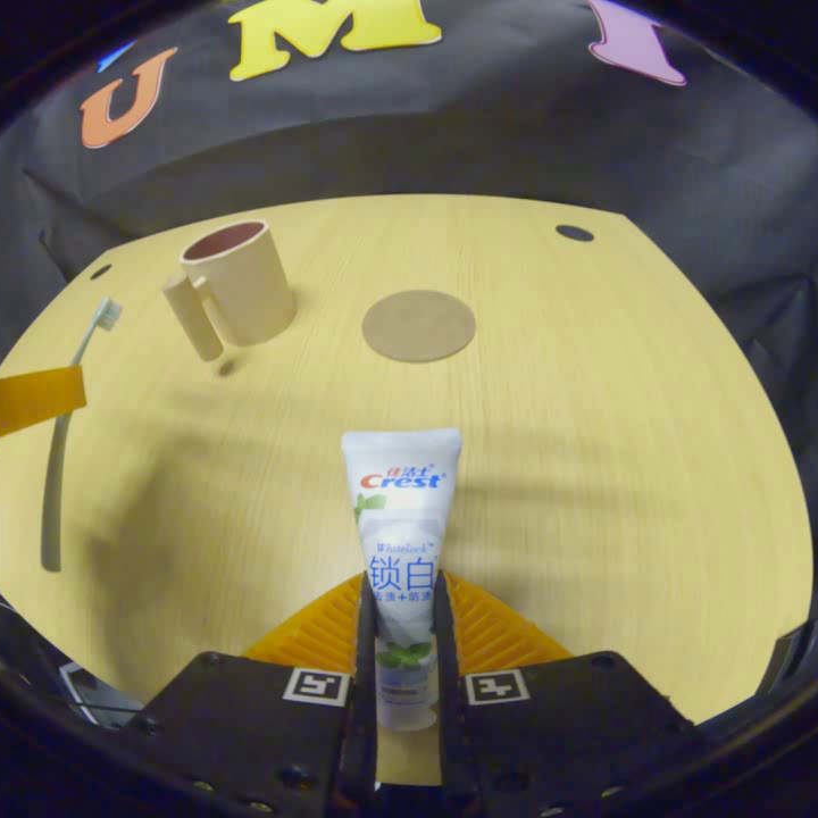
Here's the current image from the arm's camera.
The camera is separated from the white toothpaste tube by 143 mm.
Of the two, the tan cup and the coaster, the one nearest the camera is the tan cup.
A grasp on the coaster requires a jaw opening of about 87 mm.
